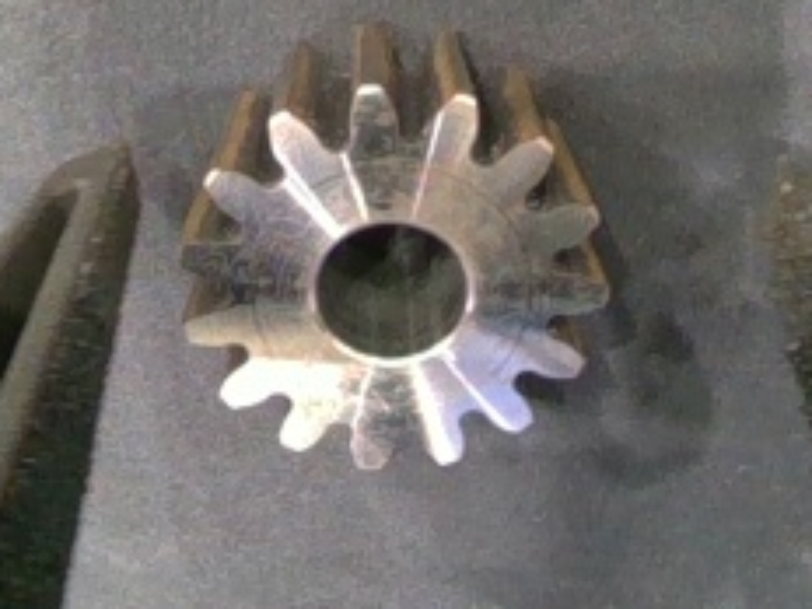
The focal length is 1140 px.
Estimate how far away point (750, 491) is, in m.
0.154
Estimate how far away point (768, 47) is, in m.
0.129
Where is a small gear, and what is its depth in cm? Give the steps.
Location: (390, 253)
Edge pixels: (384, 28), (403, 441)
Span in the image = sqrt((403 - 384)^2 + (441 - 28)^2) = 413 px
Actual span ≈ 4.4 cm
Depth = focal length * actual span / span in the image = 1140 * 4.4 / 413 = 12.1 cm
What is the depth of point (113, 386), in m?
0.149
